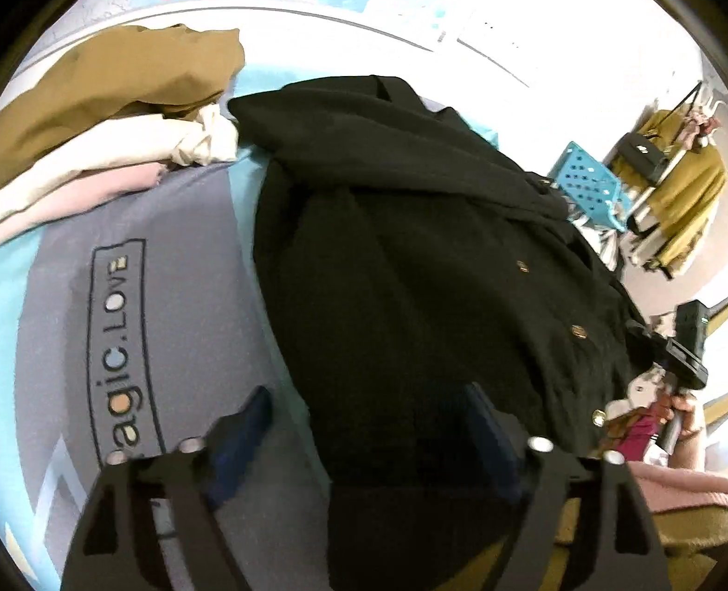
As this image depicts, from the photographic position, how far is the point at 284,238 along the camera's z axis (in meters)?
0.159

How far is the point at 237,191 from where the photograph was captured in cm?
18.1

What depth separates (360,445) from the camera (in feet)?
0.342

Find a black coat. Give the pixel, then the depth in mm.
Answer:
(410,252), 168 mm

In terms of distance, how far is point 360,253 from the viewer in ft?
0.502

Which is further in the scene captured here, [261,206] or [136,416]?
[261,206]

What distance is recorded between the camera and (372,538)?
0.272 ft

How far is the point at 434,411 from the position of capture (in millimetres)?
112

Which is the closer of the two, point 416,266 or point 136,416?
point 136,416

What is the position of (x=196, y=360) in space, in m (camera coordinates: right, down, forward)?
(-0.078, 0.029, 0.113)

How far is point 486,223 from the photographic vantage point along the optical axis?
0.217m

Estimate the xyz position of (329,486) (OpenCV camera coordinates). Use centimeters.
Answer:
(-1.5, 8.3, 10.3)

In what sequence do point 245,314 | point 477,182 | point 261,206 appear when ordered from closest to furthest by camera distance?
1. point 245,314
2. point 261,206
3. point 477,182

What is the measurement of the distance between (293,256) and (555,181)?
38.59 inches

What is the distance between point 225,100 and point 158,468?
0.392 metres

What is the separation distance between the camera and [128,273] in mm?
118

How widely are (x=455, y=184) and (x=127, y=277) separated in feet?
0.791

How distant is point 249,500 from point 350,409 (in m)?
0.060
